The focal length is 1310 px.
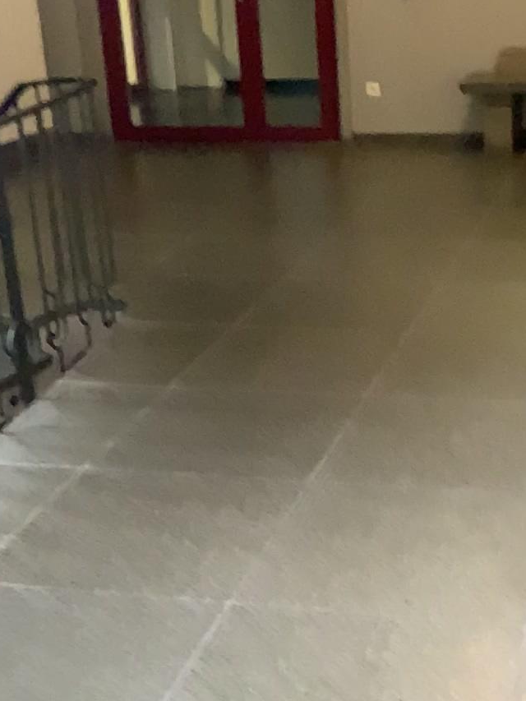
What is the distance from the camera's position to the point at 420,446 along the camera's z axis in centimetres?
374

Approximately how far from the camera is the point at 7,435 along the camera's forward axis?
160 inches

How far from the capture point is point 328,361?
445 centimetres

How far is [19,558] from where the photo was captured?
3.28 meters

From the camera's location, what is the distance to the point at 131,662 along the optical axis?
2.79 metres

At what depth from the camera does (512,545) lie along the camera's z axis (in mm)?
3135

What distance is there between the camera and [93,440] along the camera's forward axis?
13.0 ft

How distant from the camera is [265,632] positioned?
2.87m

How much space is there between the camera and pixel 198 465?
373 cm
